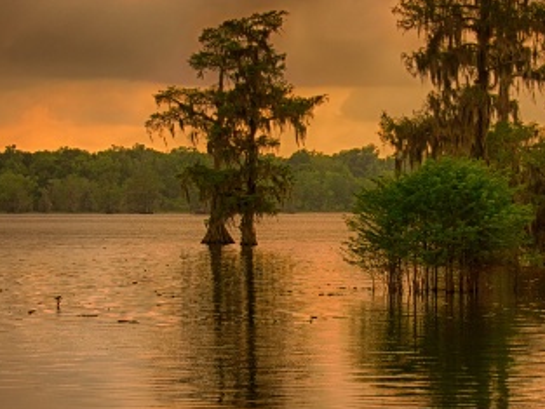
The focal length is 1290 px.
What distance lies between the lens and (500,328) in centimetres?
2532

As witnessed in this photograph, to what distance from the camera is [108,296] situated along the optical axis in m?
37.4

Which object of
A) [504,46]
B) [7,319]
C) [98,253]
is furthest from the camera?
[98,253]

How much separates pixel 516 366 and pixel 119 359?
633 cm

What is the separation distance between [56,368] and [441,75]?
36125mm

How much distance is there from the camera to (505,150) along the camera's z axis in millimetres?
51552

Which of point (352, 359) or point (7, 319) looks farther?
point (7, 319)

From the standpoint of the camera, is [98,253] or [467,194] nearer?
[467,194]

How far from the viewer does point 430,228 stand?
33.8 m

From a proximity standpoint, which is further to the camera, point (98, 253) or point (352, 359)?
point (98, 253)

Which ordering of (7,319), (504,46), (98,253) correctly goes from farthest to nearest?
(98,253) > (504,46) > (7,319)

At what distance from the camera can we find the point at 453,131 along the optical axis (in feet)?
172

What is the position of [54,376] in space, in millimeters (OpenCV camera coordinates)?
(-3060, 2432, 18314)

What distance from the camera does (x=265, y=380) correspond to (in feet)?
58.6

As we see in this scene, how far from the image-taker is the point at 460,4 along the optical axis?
53216 millimetres

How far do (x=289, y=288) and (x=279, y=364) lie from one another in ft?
68.9

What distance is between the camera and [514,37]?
52588 millimetres

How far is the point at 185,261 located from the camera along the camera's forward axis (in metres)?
62.7

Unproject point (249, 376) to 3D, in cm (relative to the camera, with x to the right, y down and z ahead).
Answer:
(-32, 245, 1831)

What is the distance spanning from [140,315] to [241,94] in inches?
1750

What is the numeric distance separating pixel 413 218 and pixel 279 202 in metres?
43.5

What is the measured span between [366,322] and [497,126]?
87.6ft

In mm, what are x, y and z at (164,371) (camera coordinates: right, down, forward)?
(-1581, 2456, 18996)
